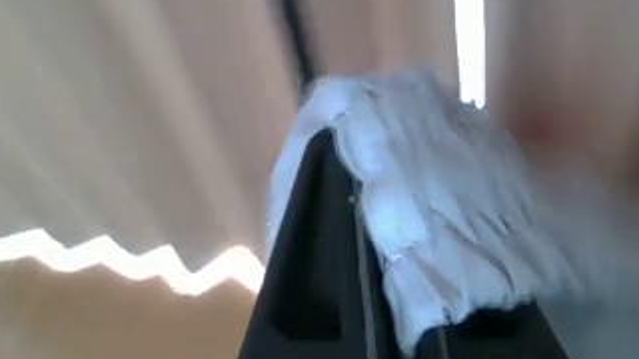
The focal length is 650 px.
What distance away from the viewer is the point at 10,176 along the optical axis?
1.325m

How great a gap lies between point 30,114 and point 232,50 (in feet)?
1.429

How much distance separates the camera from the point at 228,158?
1108mm

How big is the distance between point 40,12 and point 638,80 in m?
0.790

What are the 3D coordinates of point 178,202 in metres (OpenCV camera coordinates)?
(-0.273, 0.042, 1.262)

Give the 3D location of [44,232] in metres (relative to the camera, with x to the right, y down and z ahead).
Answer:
(-0.633, 0.119, 1.508)

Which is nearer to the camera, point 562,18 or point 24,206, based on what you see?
point 562,18

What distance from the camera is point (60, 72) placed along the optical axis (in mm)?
1006

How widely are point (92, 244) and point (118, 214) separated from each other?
0.201m

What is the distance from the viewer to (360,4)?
0.808 m

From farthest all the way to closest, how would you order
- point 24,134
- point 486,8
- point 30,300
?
point 30,300
point 24,134
point 486,8

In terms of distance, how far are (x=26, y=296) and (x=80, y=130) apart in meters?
0.644

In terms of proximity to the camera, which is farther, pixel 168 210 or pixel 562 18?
pixel 168 210

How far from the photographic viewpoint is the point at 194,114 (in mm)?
1028

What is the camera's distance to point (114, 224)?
1.388m

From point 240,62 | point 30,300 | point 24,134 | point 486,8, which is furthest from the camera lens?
point 30,300

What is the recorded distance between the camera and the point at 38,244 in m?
1.574

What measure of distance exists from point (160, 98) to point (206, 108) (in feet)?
0.250

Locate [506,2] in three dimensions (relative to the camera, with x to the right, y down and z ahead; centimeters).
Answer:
(20.6, -19.8, 72.8)

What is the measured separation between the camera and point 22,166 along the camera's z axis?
128.0cm

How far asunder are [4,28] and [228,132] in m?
0.358

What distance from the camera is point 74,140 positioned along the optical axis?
115.6cm

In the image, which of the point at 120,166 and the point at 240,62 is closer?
the point at 240,62
